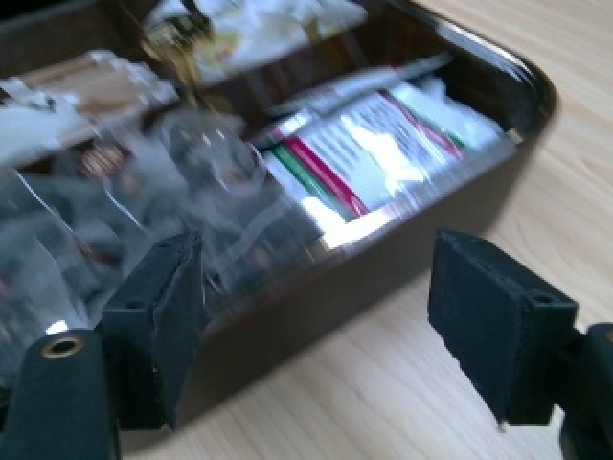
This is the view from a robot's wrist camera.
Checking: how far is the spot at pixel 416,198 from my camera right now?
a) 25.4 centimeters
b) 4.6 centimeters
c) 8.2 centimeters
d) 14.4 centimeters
d
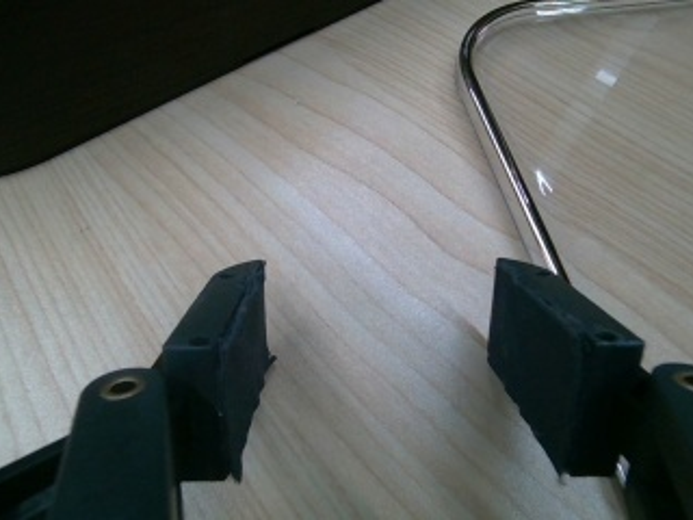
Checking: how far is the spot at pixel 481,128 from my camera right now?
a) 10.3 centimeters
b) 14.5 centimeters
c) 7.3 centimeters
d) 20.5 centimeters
b
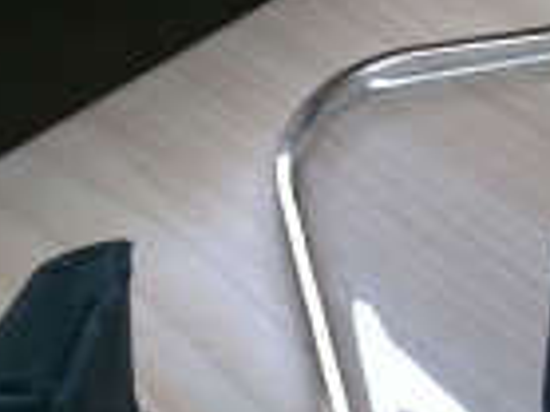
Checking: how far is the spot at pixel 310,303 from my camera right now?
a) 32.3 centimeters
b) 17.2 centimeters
b
